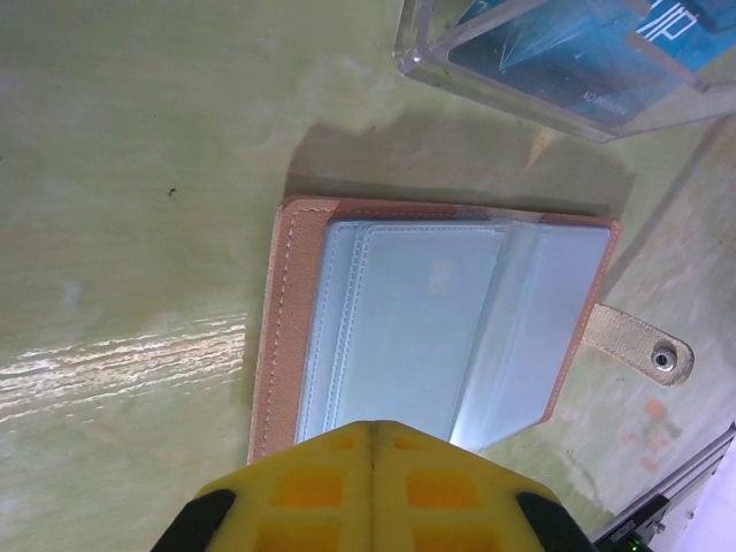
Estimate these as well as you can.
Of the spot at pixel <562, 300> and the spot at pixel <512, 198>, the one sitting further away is the spot at pixel <562, 300>.
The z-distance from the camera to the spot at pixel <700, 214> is 0.257 m.
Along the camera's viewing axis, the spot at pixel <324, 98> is 0.105 m out.
